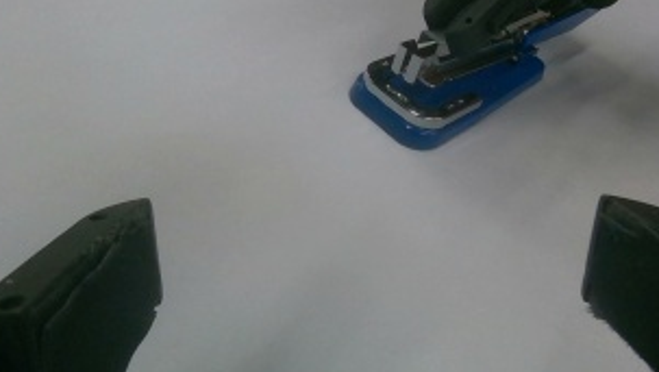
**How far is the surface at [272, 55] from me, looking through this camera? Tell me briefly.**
Estimated at 0.270 m.

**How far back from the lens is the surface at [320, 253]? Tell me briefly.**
Close to 0.185 m.

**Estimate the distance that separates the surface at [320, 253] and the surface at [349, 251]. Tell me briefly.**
About 0.012 m, straight-line.

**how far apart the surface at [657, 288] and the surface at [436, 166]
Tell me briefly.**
Roughly 0.160 m.

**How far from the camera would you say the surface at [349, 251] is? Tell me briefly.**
Roughly 0.188 m from the viewpoint.

